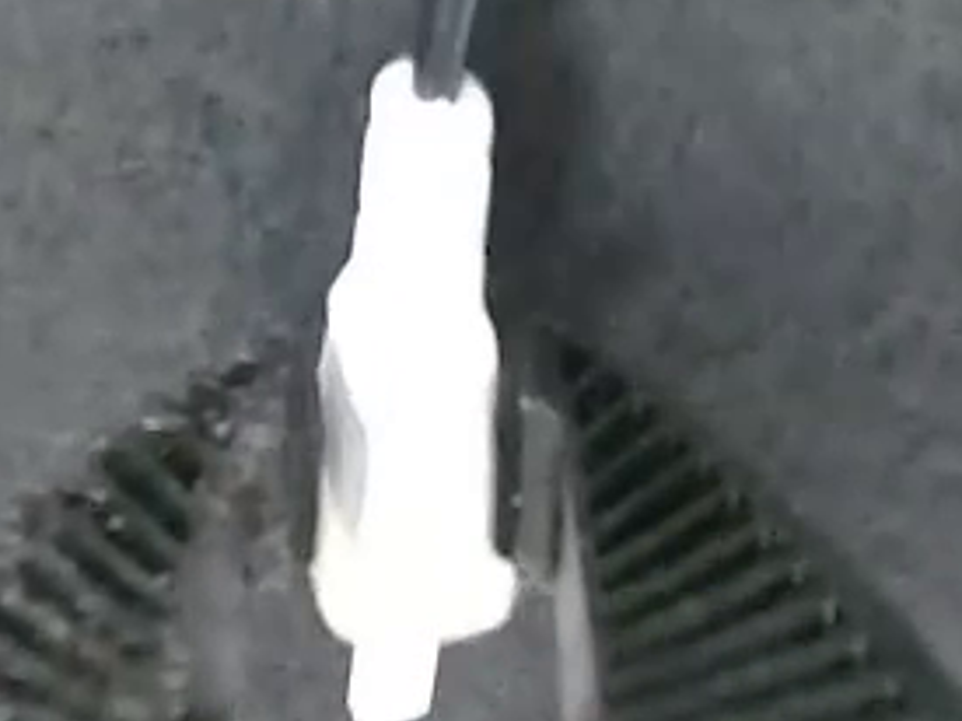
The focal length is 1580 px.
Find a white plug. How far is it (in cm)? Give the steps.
Position in the image: (407, 568)
Edge pixels: (320, 393), (494, 393)
Span in pixels = 494 - 320 = 174 px
Actual span ~ 1.3 cm
Depth = focal length * actual span / span in pixels = 1580 * 1.3 / 174 = 11.8 cm
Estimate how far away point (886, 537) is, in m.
0.13
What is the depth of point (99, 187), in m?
0.12
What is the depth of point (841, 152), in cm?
11.3
